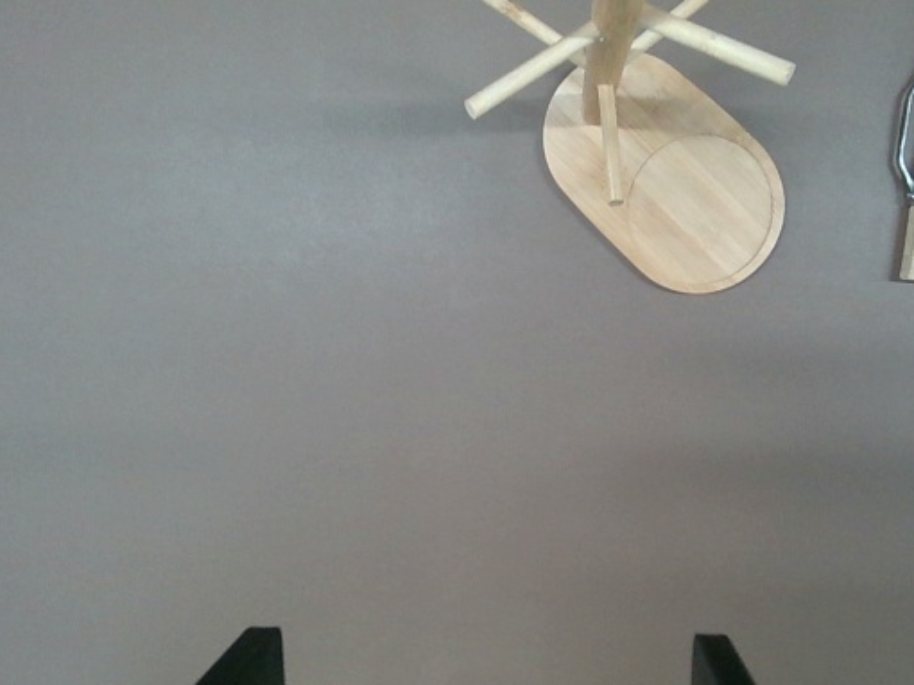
Is the thin wooden dowel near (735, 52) in the direction the gripper goes when it moves left in the camera image?
no
Seen through the back of a slide of this image, which side holds the thin wooden dowel, left or right?
left
